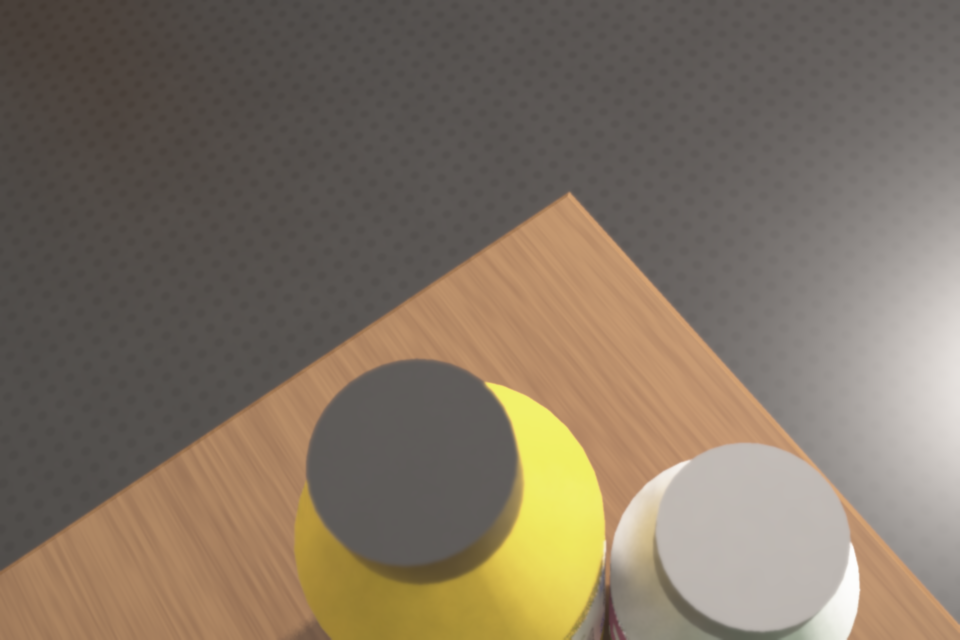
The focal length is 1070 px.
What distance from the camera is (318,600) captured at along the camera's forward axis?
0.175 metres

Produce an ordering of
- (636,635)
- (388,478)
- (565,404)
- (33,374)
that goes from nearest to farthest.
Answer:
(388,478)
(636,635)
(565,404)
(33,374)

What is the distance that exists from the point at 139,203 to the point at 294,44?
26.4cm

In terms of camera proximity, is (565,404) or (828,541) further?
(565,404)

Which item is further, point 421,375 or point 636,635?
point 636,635

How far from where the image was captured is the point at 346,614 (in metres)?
0.169

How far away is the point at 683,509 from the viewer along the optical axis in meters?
0.171

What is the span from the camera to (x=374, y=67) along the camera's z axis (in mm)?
1236

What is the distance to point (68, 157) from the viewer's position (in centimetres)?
122.8

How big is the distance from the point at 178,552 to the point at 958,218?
99.1cm

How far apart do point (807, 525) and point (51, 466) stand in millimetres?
1025

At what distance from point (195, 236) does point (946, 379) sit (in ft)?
2.564

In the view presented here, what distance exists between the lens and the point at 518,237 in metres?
0.302

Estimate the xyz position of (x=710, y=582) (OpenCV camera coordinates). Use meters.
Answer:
(0.036, 0.041, 0.166)

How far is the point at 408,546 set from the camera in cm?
14.3

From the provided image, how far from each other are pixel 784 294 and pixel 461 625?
952mm

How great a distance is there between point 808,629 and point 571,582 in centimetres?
4.1

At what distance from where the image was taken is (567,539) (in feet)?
0.556

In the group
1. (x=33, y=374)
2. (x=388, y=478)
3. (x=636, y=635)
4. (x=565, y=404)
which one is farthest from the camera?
(x=33, y=374)

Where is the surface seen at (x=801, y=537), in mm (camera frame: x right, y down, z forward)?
(50, 34, 167)

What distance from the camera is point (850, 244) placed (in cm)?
107.6

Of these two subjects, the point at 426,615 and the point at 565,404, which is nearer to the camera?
the point at 426,615

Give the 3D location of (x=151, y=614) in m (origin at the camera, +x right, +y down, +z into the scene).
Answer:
(-0.082, 0.074, 0.267)
